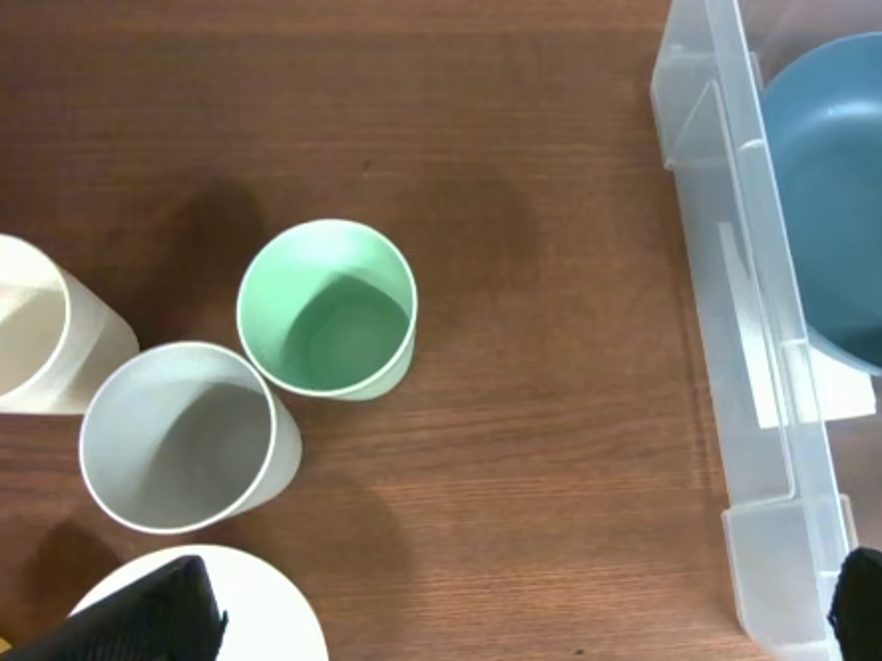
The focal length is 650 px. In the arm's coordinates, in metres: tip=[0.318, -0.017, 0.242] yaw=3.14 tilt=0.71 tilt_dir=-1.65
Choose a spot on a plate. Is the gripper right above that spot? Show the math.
Plate: pixel (275, 618)
Spot straight below the gripper: (497, 543)
Gap right in the picture: about -0.101 m
Gap up in the picture: about -0.032 m
Picture right, in the arm's axes = (cos(yaw), sin(yaw)) = (cos(3.14), sin(3.14)) = (-1.000, 0.002)
Picture up, in the arm's axes = (-sin(yaw), cos(yaw)) = (-0.002, -1.000)
Move = gap right * picture right + gap up * picture up = -0.101 * (-1.000, 0.002) + (-0.032) * (-0.002, -1.000) = (0.101, 0.032) m
New position = tip + move = (0.318, -0.017) + (0.101, 0.032) = (0.419, 0.015) m
Distance to move = sqrt(0.101^2 + 0.032^2) = 0.106 m
Lined up (within 0.02 m)? 0.106 >= 0.02, so no
